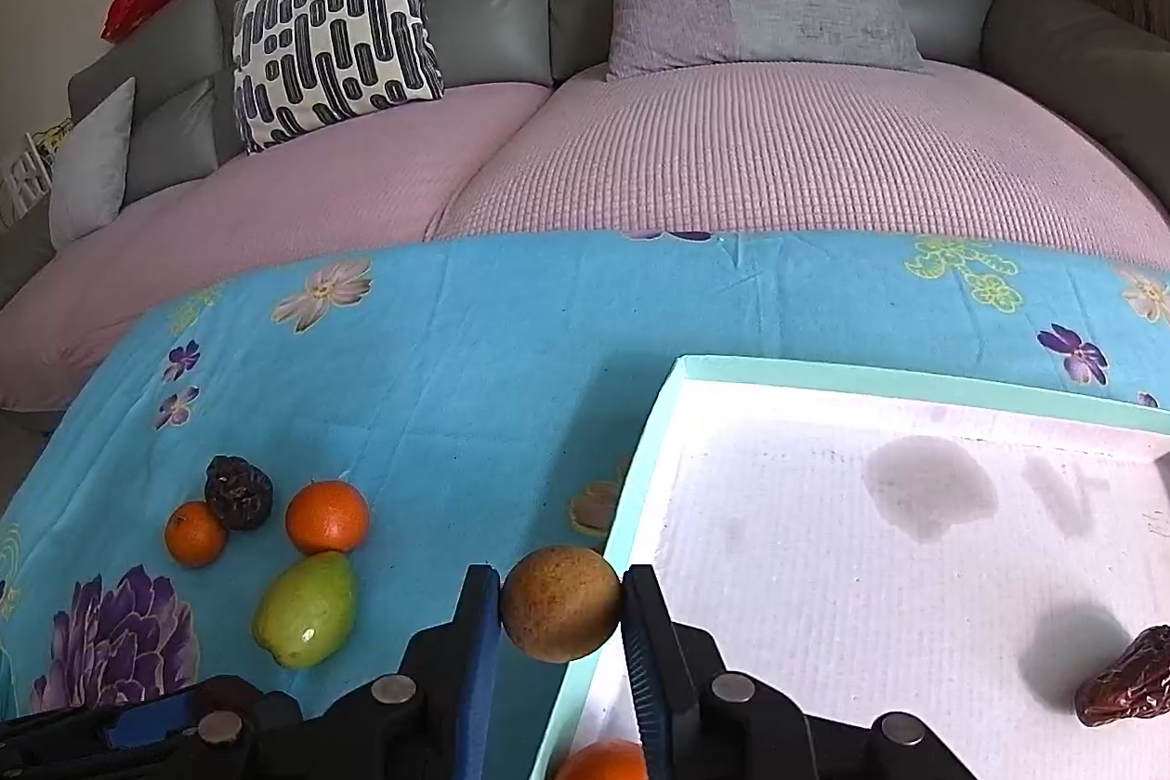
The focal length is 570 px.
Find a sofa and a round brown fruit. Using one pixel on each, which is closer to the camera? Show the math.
Sofa: at (743, 169), depth ~ 39.2 cm
Round brown fruit: at (559, 606), depth ~ 10.9 cm
Compare the depths: 10.9 < 39.2
Answer: round brown fruit
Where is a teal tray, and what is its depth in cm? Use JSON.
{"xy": [650, 448], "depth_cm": 21.0}
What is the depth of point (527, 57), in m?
0.793
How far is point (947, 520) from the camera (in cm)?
18.3
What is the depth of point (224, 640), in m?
0.223
